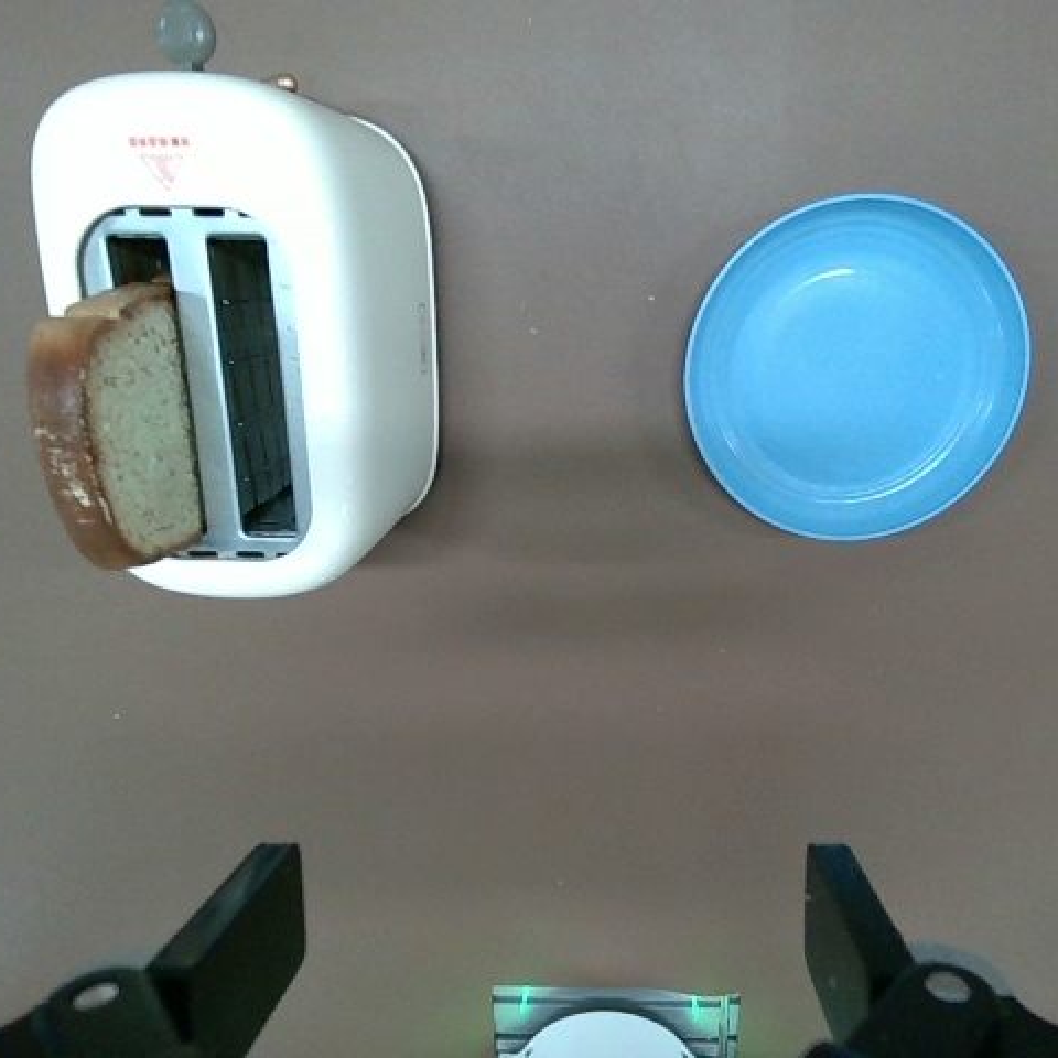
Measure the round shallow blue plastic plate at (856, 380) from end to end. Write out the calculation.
Physical span ≈ 19.6 cm
Endpoints: (686, 366), (1028, 366)
Span in pixels = 1028 - 686 = 342 px
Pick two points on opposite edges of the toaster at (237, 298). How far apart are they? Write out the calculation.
Physical span ≈ 21.6 cm
Endpoints: (220, 75), (260, 596)
Span in pixels = √((260 - 220)² + (596 - 75)²) = 523 px
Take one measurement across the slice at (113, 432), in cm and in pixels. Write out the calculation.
Physical span ≈ 10.2 cm
Endpoints: (94, 296), (132, 565)
Span in pixels = √((132 - 94)² + (565 - 296)²) = 272 px
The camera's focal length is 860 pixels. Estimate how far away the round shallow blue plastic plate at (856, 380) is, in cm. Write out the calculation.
Depth = focal length × physical span / span in pixels = 860 × 19.6 / 342 = 49.3 cm
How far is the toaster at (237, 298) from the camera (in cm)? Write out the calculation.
Depth = focal length × physical span / span in pixels = 860 × 21.6 / 523 = 35.5 cm
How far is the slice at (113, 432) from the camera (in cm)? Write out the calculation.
Depth = focal length × physical span / span in pixels = 860 × 10.2 / 272 = 32.2 cm
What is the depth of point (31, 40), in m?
0.47
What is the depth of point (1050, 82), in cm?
46.2
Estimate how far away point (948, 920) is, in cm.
63.8
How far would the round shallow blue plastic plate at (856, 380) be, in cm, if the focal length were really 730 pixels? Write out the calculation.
Depth = focal length × physical span / span in pixels = 730 × 19.6 / 342 = 41.8 cm
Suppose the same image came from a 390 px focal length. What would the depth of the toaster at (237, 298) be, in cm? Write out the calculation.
Depth = focal length × physical span / span in pixels = 390 × 21.6 / 523 = 16.1 cm
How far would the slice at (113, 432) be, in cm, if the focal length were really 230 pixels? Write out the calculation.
Depth = focal length × physical span / span in pixels = 230 × 10.2 / 272 = 8.6 cm
